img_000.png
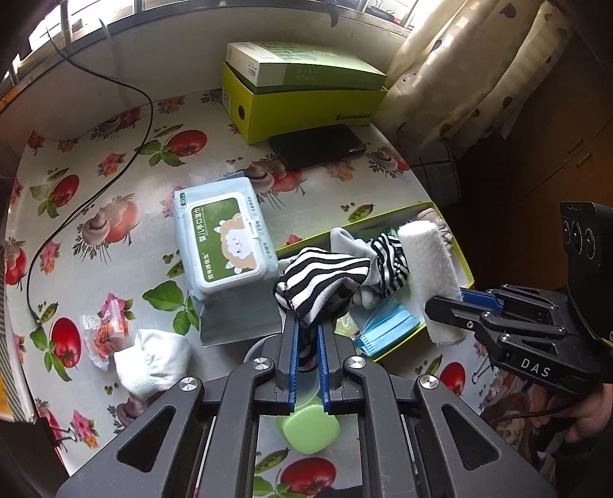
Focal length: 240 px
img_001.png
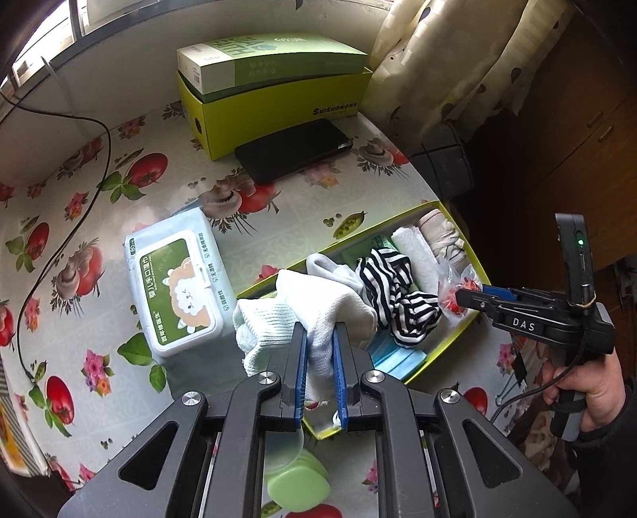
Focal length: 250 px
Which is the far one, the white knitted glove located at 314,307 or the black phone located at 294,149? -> The black phone, it's more distant.
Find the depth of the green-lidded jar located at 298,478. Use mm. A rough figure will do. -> About 141 mm from the camera.
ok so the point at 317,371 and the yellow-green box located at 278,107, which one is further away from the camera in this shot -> My answer is the yellow-green box located at 278,107.
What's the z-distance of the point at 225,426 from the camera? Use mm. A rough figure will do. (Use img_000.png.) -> 50 mm or so.
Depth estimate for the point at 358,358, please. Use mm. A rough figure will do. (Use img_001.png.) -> It's 91 mm away.
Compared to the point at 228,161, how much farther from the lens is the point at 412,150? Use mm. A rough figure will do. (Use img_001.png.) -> My estimate is 151 mm.
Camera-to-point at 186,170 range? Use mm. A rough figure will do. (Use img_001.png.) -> About 281 mm from the camera.
